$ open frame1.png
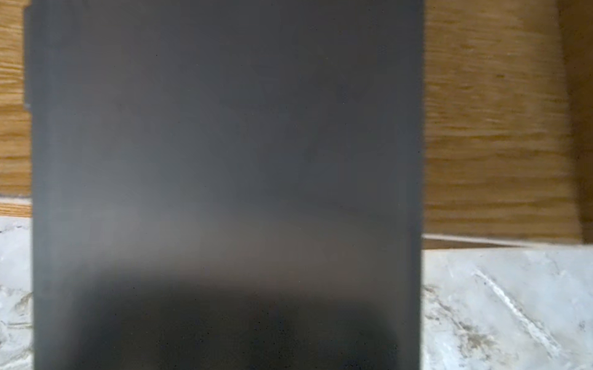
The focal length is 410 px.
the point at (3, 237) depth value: 244 mm
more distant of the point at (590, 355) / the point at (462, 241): the point at (590, 355)
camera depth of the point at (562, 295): 319 mm
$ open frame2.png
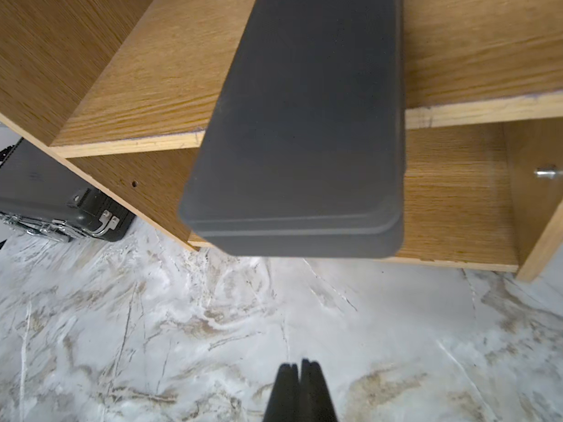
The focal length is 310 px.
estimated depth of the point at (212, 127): 117 mm
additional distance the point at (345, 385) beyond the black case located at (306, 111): 130 mm
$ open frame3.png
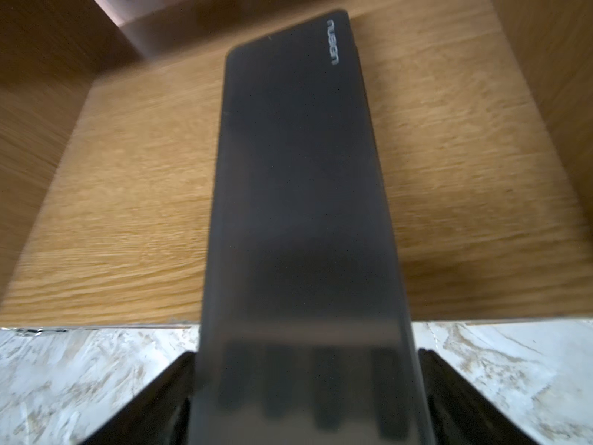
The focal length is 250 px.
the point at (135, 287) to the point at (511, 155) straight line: 186 mm
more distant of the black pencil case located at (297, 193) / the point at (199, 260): the point at (199, 260)
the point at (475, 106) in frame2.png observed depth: 106 mm
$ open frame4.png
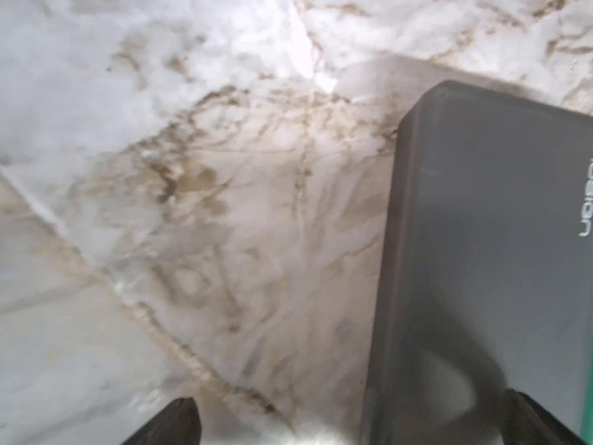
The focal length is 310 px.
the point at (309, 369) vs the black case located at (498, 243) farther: the point at (309, 369)
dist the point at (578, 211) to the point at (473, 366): 55 mm
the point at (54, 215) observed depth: 105 mm
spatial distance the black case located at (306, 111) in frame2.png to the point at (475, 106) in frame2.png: 61 mm
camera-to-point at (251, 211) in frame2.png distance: 91 mm
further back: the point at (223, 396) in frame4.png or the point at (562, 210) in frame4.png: the point at (223, 396) in frame4.png
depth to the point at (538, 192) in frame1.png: 127 mm
